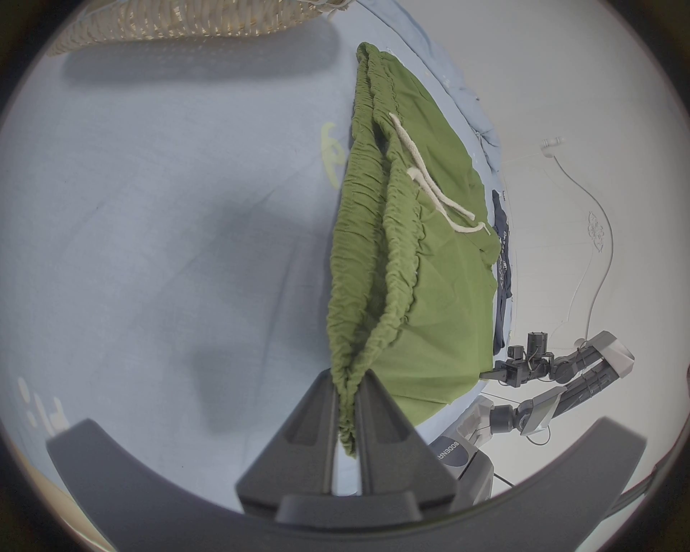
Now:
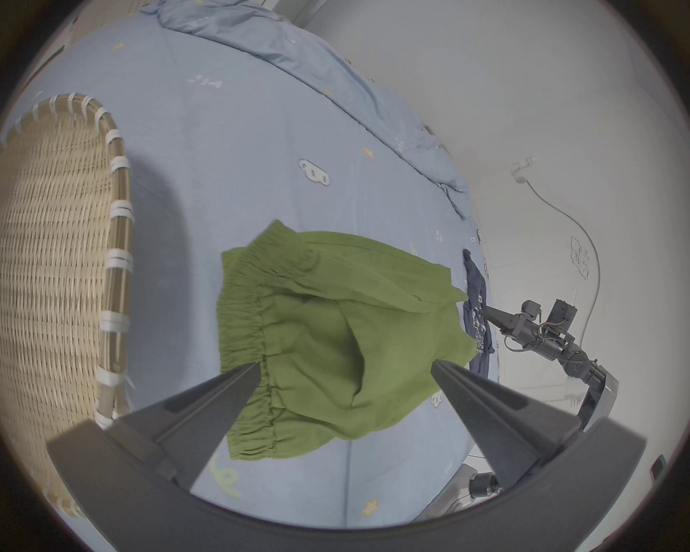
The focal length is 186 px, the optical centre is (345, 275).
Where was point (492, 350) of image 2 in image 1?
[509, 294]
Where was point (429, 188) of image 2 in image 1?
[467, 126]
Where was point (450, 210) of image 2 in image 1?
[482, 155]
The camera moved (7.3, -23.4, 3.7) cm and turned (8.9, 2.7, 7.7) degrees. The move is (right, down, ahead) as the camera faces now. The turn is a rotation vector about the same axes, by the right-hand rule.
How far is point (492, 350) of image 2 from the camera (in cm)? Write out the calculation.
Match in image 1: (509, 294)
Lens distortion: too large to triangulate
Depth by eye ≈ 62.9 cm
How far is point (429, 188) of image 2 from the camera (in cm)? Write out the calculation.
Match in image 1: (467, 126)
Lens distortion: too large to triangulate
Depth by eye ≈ 57.2 cm
